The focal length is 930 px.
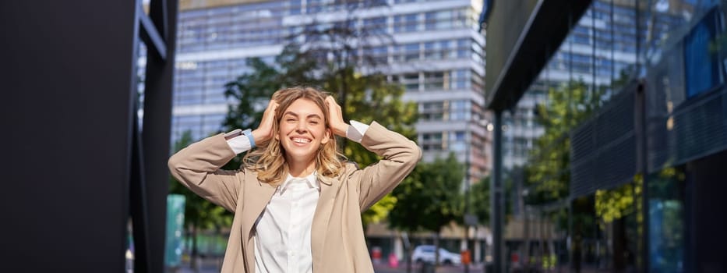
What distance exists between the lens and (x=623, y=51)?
8.80 m

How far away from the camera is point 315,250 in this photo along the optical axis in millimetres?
2291

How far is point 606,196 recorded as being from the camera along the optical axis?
9359 millimetres

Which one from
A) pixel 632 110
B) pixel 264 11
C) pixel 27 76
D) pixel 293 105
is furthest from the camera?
pixel 264 11

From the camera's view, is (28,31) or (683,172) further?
(683,172)

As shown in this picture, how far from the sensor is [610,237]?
9148 mm

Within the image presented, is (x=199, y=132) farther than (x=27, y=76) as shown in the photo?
Yes

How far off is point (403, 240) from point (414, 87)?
13083mm

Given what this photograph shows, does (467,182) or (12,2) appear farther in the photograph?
(467,182)

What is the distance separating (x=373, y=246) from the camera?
4016 cm

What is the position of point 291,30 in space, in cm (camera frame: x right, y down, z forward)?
(-218, -324, 2830)

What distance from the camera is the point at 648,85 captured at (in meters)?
7.87

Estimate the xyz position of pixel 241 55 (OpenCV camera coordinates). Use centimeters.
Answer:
(-390, -257, 2966)

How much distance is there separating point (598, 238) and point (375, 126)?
7.71 m

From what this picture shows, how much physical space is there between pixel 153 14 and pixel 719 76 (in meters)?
4.49

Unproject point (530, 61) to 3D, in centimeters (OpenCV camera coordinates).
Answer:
(264, -119, 1470)

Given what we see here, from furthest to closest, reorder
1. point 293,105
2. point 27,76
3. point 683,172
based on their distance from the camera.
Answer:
point 683,172 > point 27,76 > point 293,105

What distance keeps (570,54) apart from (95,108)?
797 cm

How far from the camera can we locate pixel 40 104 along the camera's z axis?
5000mm

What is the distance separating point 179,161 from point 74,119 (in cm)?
289

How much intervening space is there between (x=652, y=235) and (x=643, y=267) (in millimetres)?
393

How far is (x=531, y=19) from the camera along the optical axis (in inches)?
467

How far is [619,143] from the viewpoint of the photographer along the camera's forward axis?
8969 millimetres
